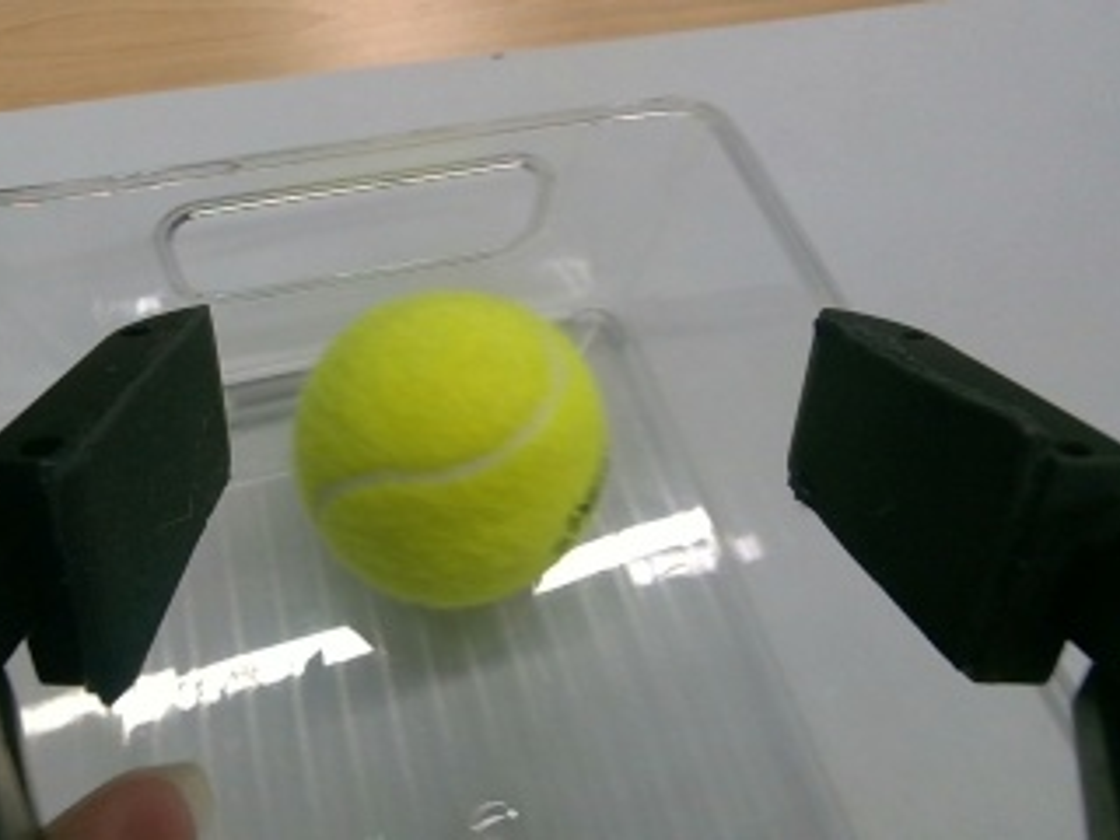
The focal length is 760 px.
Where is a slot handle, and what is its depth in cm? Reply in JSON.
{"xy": [355, 222], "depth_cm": 23.8}
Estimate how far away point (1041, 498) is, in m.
0.070
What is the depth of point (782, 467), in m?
0.206
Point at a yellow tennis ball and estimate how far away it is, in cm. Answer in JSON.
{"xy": [453, 449], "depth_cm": 13.4}
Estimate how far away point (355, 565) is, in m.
0.152
